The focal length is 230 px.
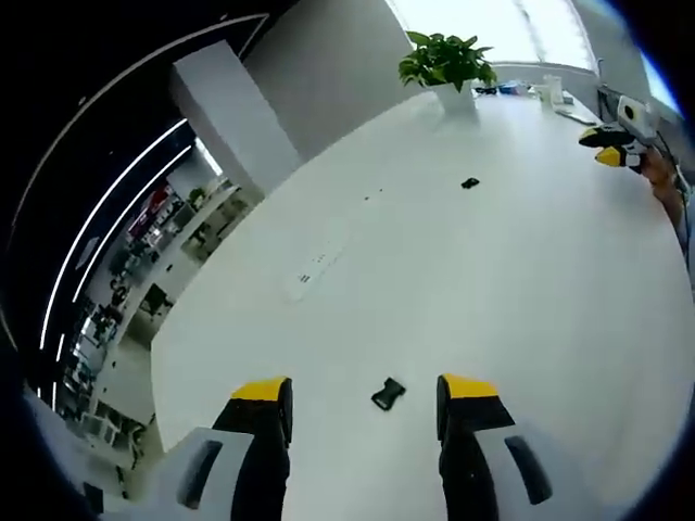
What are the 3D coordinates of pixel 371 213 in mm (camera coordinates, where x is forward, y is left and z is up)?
(403, -25, 107)

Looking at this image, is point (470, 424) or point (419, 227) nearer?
point (470, 424)

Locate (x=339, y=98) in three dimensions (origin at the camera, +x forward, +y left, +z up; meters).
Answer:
(2.031, 0.208, 1.958)

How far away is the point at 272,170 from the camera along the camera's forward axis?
2.252 m

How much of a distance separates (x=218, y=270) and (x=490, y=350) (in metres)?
0.671

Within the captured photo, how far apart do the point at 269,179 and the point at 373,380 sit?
8.380 feet

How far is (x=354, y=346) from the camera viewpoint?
9.51 inches

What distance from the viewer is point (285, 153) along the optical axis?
2.292 m

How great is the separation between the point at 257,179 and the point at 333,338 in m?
2.436

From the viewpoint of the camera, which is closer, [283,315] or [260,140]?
[283,315]

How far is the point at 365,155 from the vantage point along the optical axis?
0.654 m

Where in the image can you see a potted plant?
(443, 60)

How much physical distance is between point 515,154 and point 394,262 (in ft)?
1.169

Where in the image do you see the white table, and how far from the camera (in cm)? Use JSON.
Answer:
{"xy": [521, 282], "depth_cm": 19.6}

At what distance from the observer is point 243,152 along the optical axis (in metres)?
1.961

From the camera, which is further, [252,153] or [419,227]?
[252,153]

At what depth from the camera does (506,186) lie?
0.296 m

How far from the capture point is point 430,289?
0.247m

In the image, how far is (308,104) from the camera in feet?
7.364
